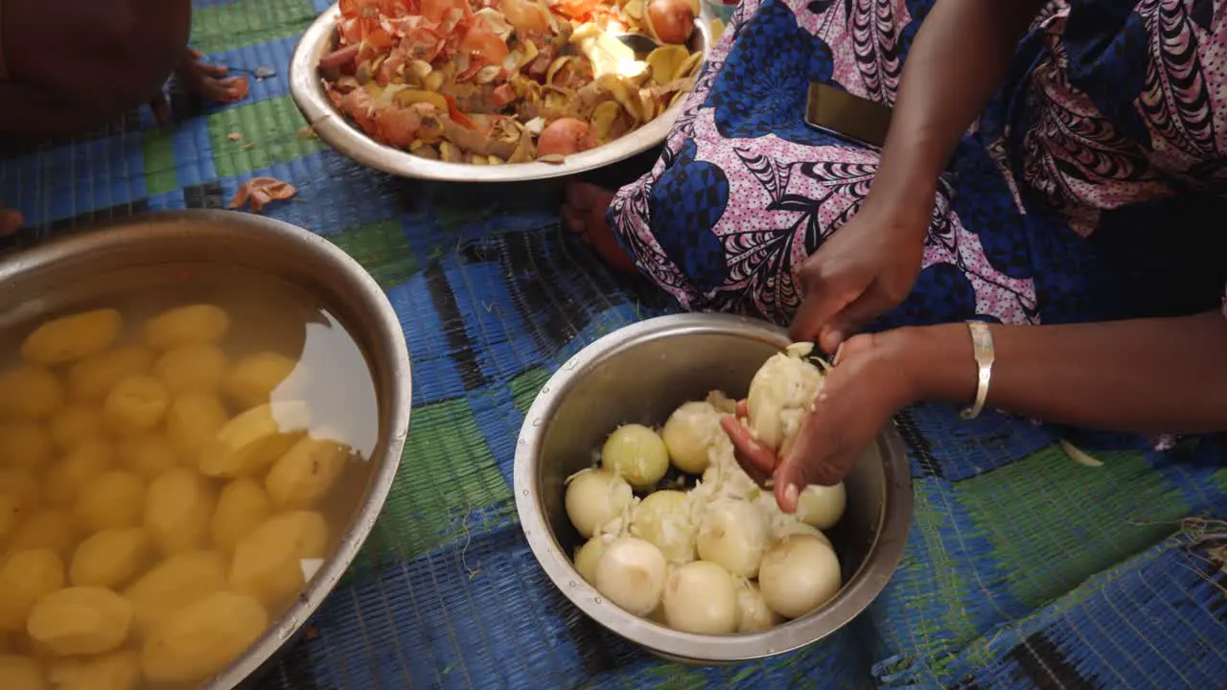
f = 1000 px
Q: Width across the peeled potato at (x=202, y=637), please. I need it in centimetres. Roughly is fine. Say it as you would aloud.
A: Five centimetres
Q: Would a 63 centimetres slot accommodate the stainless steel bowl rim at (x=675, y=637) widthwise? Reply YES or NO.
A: YES
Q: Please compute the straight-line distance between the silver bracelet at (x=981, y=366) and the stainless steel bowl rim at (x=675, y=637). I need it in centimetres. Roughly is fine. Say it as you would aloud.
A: Twenty-seven centimetres
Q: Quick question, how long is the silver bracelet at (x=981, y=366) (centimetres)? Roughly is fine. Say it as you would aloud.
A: Six centimetres
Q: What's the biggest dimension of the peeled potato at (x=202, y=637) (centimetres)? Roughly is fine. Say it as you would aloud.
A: Nine centimetres
